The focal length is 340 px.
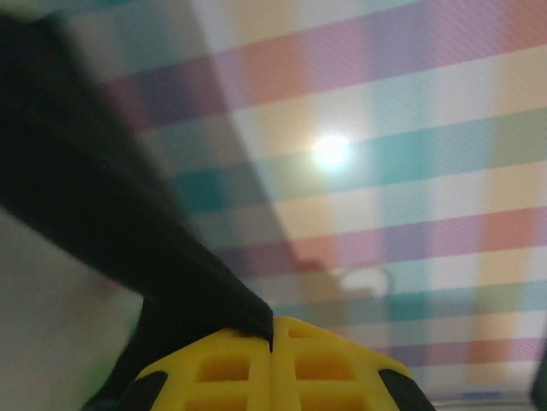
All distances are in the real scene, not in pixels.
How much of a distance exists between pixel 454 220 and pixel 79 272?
0.718m

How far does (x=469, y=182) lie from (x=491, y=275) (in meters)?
0.219

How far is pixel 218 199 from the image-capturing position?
2.008ft

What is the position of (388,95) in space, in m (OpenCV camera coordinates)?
(0.174, -0.161, 0.484)

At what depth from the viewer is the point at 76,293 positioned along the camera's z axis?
653 millimetres

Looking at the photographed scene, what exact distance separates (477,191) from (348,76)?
29.0 centimetres

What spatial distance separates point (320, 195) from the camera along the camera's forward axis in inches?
23.03

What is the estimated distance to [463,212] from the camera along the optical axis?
0.573m

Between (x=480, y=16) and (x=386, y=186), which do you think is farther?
(x=386, y=186)

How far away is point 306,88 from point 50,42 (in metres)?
0.386

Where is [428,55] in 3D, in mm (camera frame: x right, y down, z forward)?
(217, -205, 450)

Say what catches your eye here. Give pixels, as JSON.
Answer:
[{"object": "black cloth", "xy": [111, 223]}]

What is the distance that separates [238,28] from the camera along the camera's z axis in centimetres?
46.0

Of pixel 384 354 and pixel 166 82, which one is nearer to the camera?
pixel 166 82

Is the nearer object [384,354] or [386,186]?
[386,186]

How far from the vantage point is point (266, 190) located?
0.592 meters

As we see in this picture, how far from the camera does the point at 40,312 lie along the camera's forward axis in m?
0.573

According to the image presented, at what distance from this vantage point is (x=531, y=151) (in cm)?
50.5
